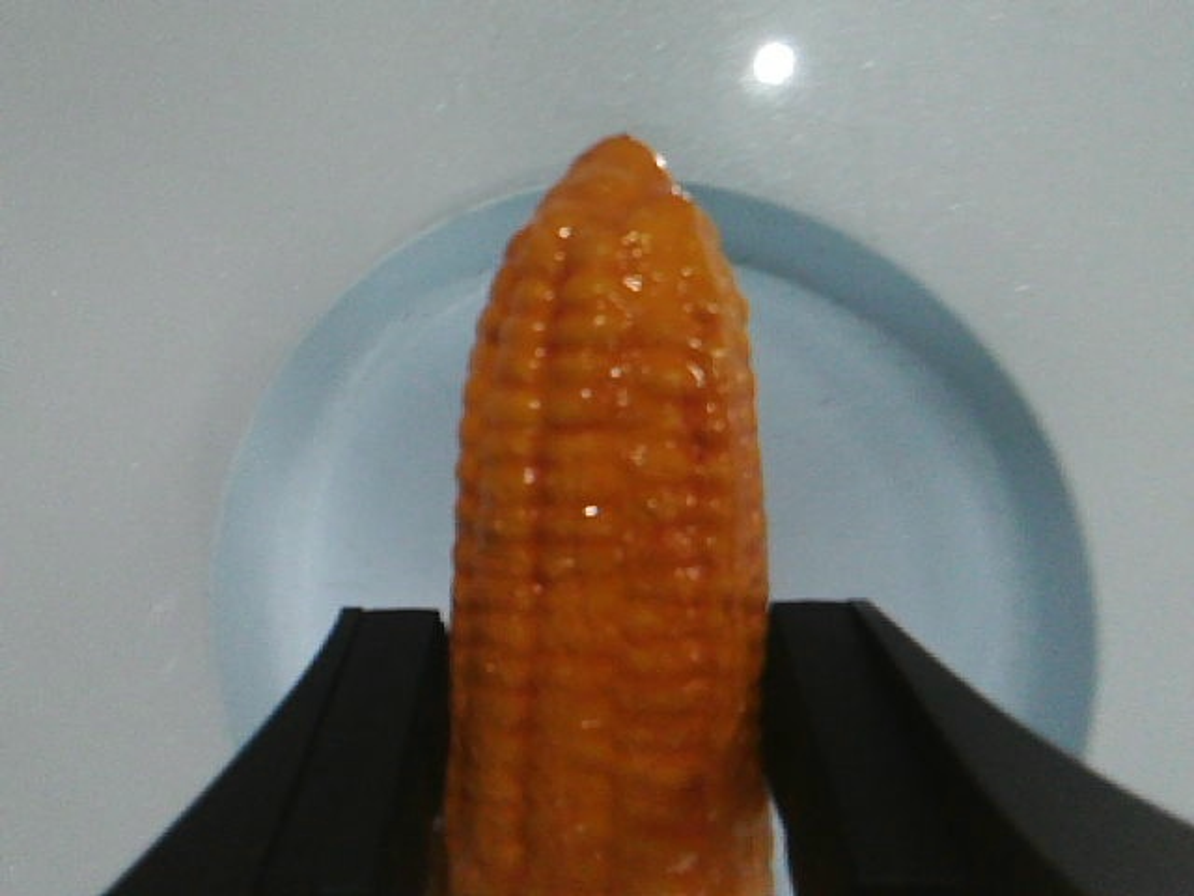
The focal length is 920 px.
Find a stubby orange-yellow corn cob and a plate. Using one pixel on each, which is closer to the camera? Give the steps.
Stubby orange-yellow corn cob: pixel (610, 583), depth ≈ 10.1 cm
Plate: pixel (918, 499), depth ≈ 20.3 cm
Comparison: 10.1 < 20.3
Closer: stubby orange-yellow corn cob
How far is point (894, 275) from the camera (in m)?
0.195
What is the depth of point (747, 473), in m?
0.111
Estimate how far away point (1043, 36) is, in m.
0.212
